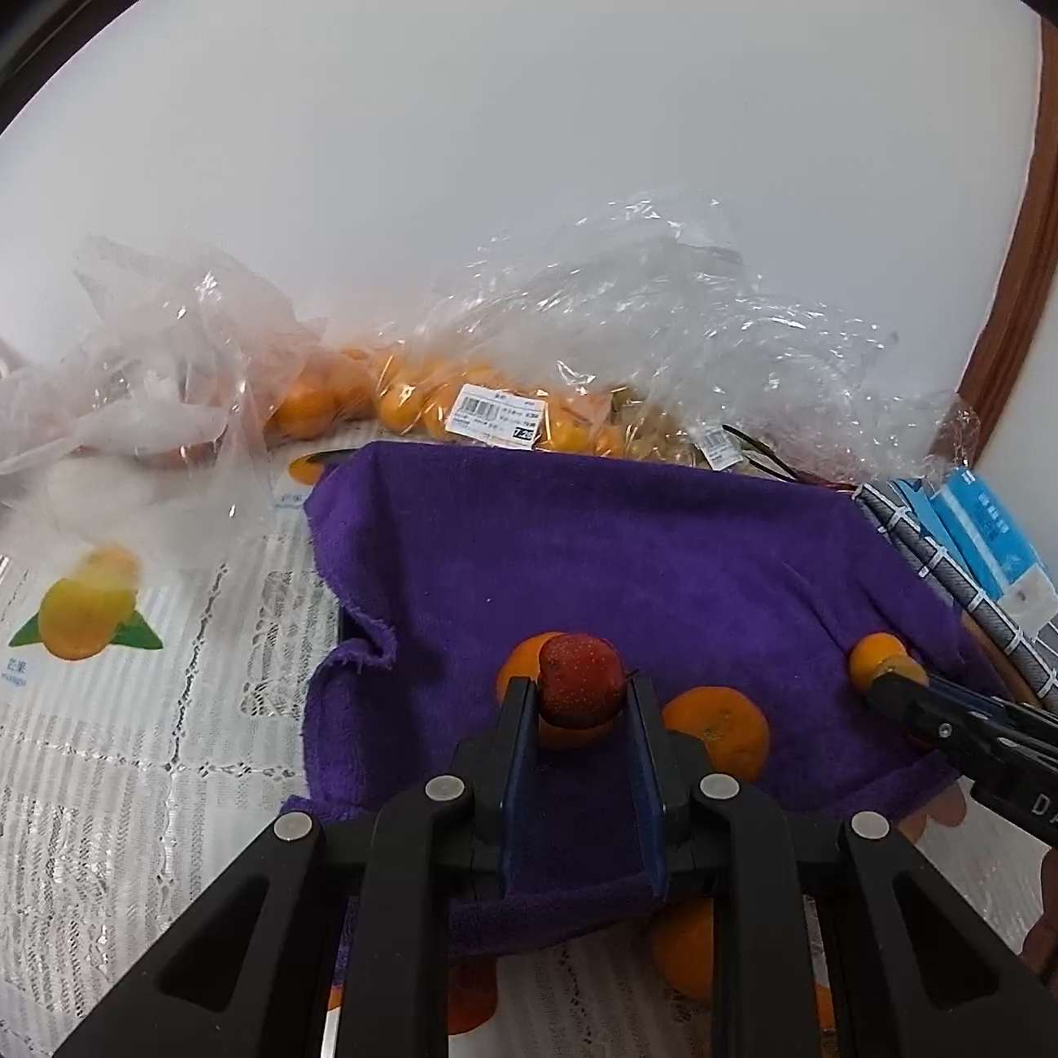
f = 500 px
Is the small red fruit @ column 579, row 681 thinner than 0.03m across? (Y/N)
Y
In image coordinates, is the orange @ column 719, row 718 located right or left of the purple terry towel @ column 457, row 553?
right
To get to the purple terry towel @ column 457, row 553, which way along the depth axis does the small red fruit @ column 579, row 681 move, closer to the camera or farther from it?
farther
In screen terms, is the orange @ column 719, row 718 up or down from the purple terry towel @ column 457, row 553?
down
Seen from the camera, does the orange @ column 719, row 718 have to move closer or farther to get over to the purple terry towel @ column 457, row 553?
farther
